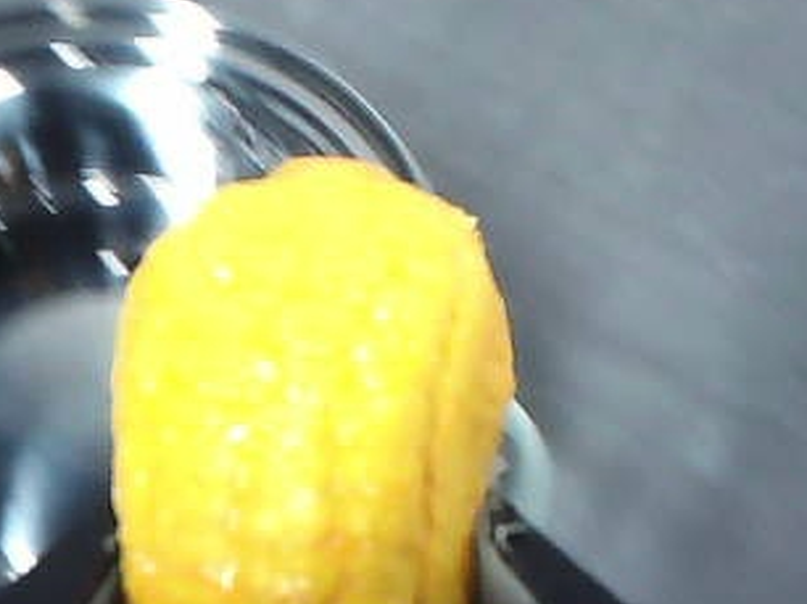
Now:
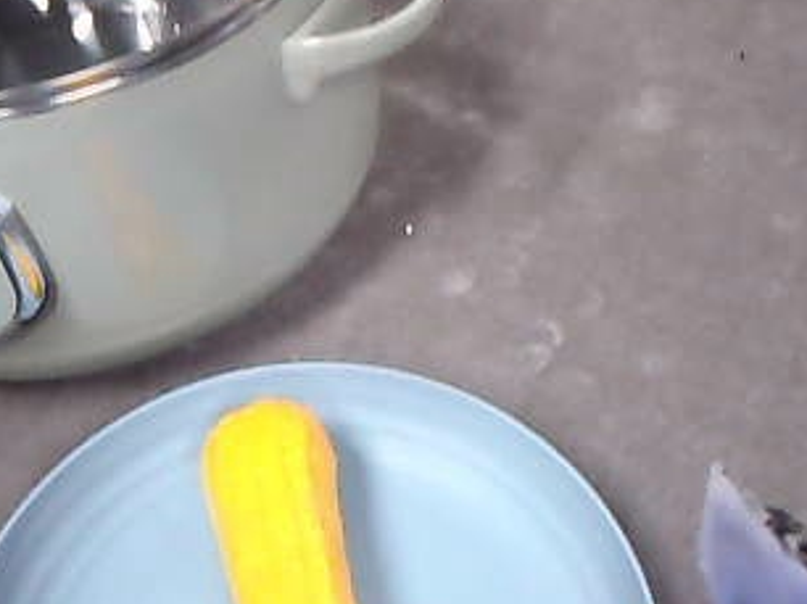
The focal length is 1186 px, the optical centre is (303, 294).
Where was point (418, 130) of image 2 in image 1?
hidden
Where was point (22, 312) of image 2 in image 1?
out of view
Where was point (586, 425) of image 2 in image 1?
out of view
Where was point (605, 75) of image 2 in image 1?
[680, 393]
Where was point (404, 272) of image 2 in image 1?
out of view
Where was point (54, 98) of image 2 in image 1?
out of view
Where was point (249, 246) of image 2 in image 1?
out of view
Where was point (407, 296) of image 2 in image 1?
out of view
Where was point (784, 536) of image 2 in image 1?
on the gripper
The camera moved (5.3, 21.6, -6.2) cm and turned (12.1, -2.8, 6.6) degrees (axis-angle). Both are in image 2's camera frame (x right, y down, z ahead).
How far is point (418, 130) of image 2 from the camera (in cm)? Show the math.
In image 1: hidden, so can't triangulate
Depth ≈ 50.7 cm
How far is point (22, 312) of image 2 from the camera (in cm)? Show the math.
In image 1: out of view, so can't triangulate
Depth ≈ 36.9 cm
